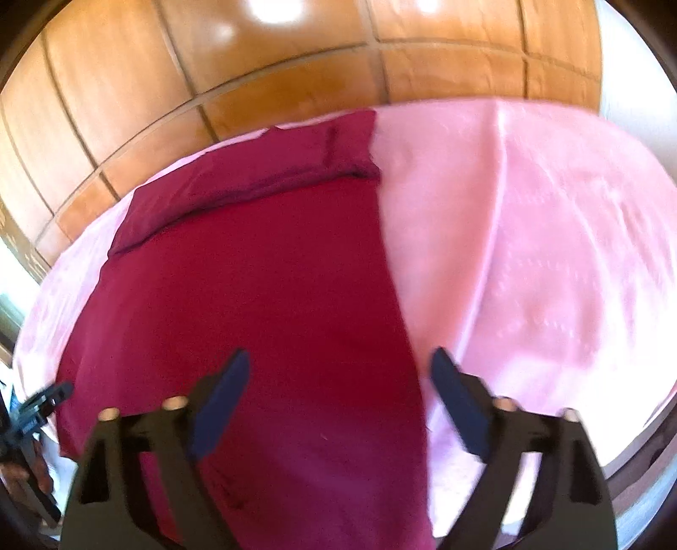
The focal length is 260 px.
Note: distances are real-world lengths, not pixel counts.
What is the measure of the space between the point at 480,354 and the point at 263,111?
58.2cm

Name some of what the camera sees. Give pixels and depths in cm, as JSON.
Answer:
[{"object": "pink blanket", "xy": [529, 254], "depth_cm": 15.8}]

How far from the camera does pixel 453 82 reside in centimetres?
41.5

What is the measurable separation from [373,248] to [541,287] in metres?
0.13

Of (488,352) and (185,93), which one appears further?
(185,93)

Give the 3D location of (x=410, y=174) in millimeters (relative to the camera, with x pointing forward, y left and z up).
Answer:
(255, -79, 117)

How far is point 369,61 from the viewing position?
38.8 centimetres

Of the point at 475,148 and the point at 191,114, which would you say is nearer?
the point at 475,148

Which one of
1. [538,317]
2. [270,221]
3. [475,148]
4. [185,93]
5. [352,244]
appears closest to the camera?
[538,317]

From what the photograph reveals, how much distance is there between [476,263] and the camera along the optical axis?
166 millimetres

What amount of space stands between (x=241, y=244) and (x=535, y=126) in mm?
477

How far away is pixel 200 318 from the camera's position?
7.00 inches

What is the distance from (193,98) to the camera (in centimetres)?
40.1

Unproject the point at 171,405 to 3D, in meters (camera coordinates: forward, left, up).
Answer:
(0.067, 0.055, -0.040)

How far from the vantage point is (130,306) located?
0.21 m

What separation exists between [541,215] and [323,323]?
213 millimetres

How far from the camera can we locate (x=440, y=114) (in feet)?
1.15

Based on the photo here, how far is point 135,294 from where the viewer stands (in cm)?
22.1
